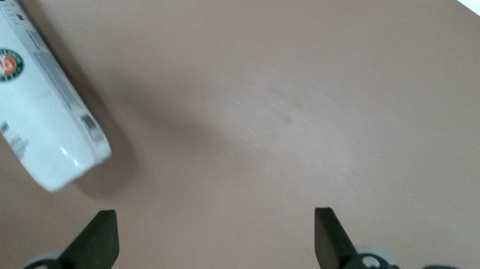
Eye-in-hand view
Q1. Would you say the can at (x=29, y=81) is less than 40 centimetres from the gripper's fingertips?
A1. yes

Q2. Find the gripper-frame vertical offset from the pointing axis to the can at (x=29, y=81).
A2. 5.3 centimetres up

